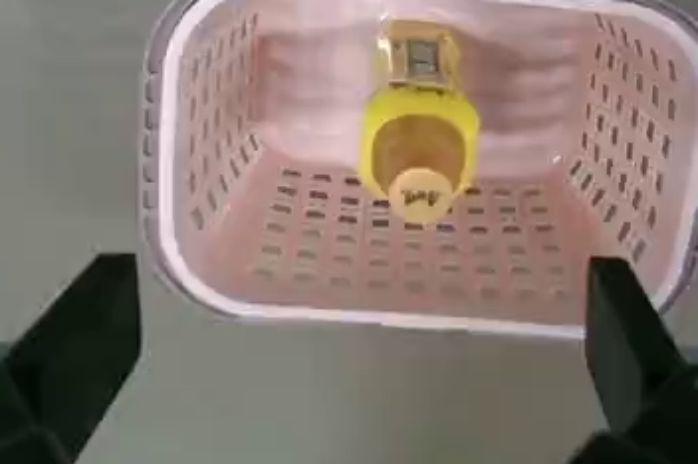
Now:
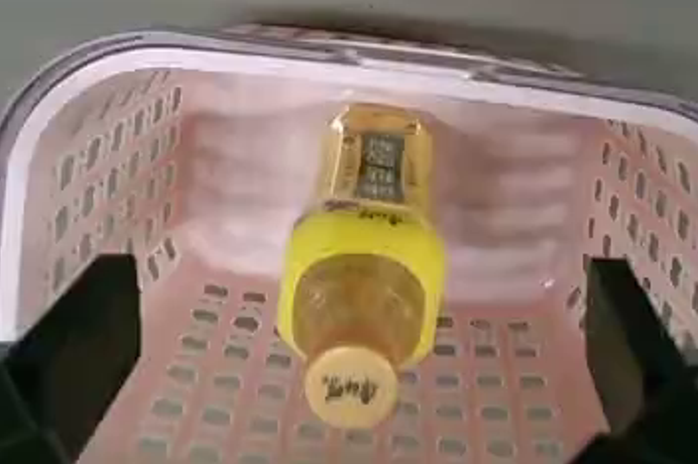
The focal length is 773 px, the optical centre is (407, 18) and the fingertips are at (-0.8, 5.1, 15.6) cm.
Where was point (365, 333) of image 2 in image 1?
[428, 162]
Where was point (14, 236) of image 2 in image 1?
[170, 114]
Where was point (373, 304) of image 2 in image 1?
[432, 145]
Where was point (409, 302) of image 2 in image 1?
[456, 146]
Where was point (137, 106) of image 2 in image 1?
[232, 25]
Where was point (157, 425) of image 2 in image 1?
[265, 260]
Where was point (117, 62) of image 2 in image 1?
out of view
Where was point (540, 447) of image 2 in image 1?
[551, 269]
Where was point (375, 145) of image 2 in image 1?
[417, 48]
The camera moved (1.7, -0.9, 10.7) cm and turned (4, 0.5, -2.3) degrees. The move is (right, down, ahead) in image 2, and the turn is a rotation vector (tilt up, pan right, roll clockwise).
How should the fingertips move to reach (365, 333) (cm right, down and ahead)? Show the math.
In image 1: (428, 162)
Lens distortion: small
With the camera's turn undone = (428, 162) rotated by (-4, -0.5, 2.3) degrees = (415, 219)
Disparity in y = 219 - 333 = -114 px
Pixels from centre = 219 - 18 = 201 px
Depth = (focal length * move down - pixels from centre * move ahead) / disparity = (773 * (-0.9) - 201 * 10.7) / (-114) = (-695.7 - 2150.7) / (-114) = -2846.4 / (-114) = 25.0 cm
Right of the camera = (x - centre x) * depth / focal length = (365 - 407) * 25.0 / 773 = -1.4 cm
Down from the camera = (y - centre y) * depth / focal length = (333 - 18) * 25.0 / 773 = 10.2 cm
From the fingertips = (right, down, depth) - fingertips = (-1.4, 10.2, 25.0) - (-0.8, 5.1, 15.6) = (-0.6, 5.1, 9.4) cm
Would closing now pinch that exact spot? no
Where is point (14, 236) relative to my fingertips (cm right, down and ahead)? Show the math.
In image 1: (170, 114)
Lens distortion: small
With the camera's turn undone = (170, 114) rotated by (-4, -0.5, 2.3) degrees = (155, 160)
Disparity in x = 155 - 14 = 141 px
Pixels from centre = 155 - 407 = -252 px
Depth = (focal length * move right - pixels from centre * move ahead) / disparity = (773 * 1.7 - (-252) * 10.7) / 141 = (1314.1 - (-2696.4)) / 141 = 4010.5 / 141 = 28.4 cm
Right of the camera: about -14.6 cm
Down from the camera: about 8.1 cm
From the fingertips = (right, down, depth) - fingertips = (-14.6, 8.1, 28.4) - (-0.8, 5.1, 15.6) = (-13.8, 3.0, 12.8) cm
Would closing now pinch that exact spot? no
